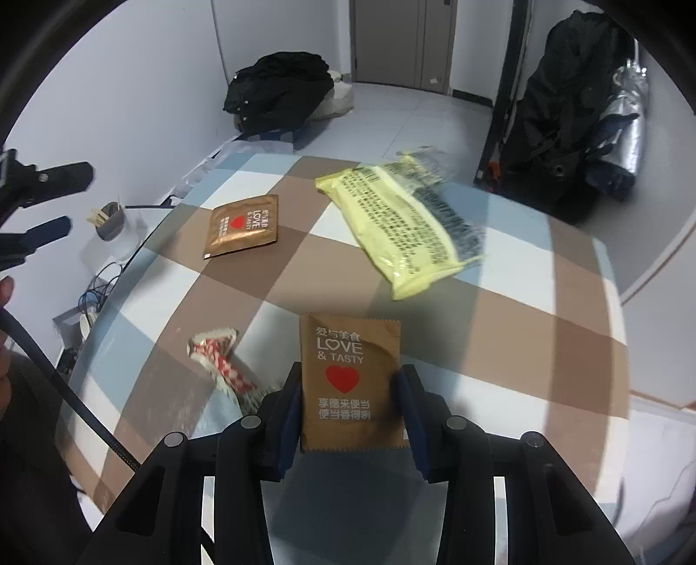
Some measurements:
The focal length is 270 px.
Find the distance between point (247, 377) and the camera. Answer: 0.138 m.
Camera-to-point (392, 427) range? Answer: 0.103 m.
How long would a straight line from point (317, 506) to point (309, 481) be? Answer: 0.015 m.
From the camera's point of view, is point (196, 192) more than 0.1 m away? (Y/N) Answer: Y.
camera to point (317, 506) distance pls Answer: 0.103 m.
Can you tell how far point (384, 182) is from the camera? Answer: 0.192 m.
What is the direct line distance between point (489, 139) and point (196, 192)? Answer: 0.910 m.
